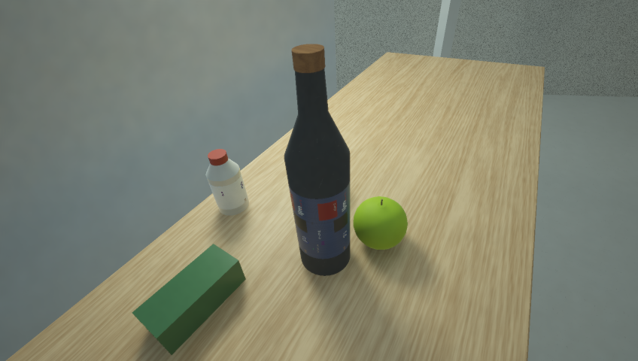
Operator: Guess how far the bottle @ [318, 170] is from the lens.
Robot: Depth: 32 cm.
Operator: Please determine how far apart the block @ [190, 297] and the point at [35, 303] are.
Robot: That's roughly 47 cm.
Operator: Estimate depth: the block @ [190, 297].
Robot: It's roughly 37 cm from the lens.
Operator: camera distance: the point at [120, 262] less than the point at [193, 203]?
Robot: Yes
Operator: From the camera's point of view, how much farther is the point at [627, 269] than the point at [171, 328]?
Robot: Roughly 108 cm farther from the camera.
